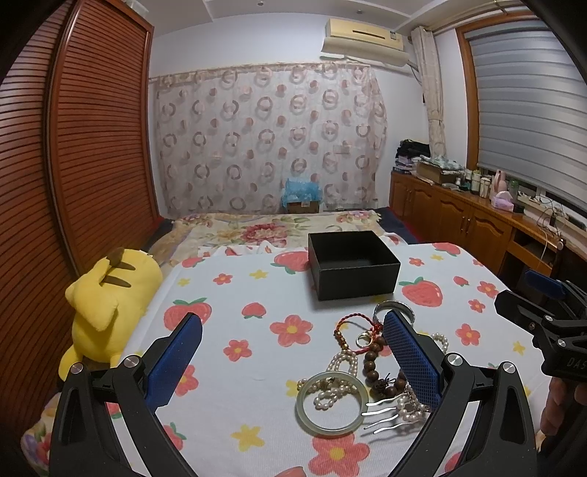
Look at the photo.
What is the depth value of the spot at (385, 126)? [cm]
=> about 192.8 cm
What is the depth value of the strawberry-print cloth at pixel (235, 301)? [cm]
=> about 33.9 cm
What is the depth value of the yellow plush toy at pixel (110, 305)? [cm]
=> about 40.3 cm
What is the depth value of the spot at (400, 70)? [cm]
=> about 164.5 cm
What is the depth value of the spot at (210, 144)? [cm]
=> about 188.5 cm
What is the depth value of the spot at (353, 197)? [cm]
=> about 221.8 cm
